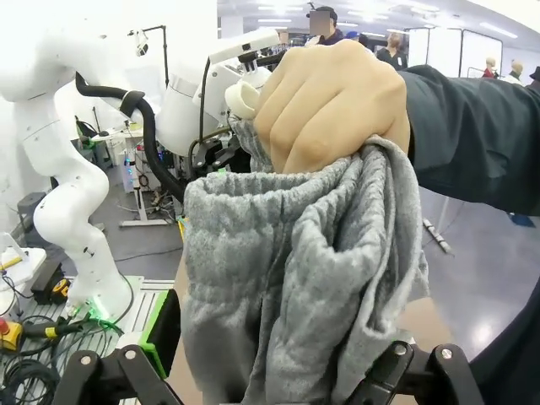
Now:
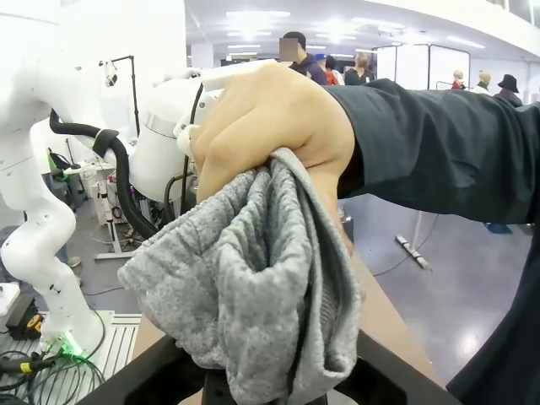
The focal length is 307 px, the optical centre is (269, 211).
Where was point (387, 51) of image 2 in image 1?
[420, 33]
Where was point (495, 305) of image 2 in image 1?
[512, 297]
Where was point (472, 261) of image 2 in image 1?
[493, 250]
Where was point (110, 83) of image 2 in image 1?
[141, 53]
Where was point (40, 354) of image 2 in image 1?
[67, 319]
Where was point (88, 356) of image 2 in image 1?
[115, 321]
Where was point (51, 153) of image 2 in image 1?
[78, 120]
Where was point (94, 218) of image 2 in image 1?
[119, 186]
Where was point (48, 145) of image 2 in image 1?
[74, 113]
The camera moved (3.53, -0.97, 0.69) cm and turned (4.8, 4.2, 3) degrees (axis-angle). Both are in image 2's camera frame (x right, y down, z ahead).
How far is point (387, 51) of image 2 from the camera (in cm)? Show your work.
Same point in image 1: (420, 33)
Lens distortion: too large to triangulate
Estimated depth ≈ 474.3 cm
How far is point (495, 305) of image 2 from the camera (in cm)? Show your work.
Same point in image 1: (512, 297)
Lens distortion: too large to triangulate
Estimated depth ≈ 162.1 cm
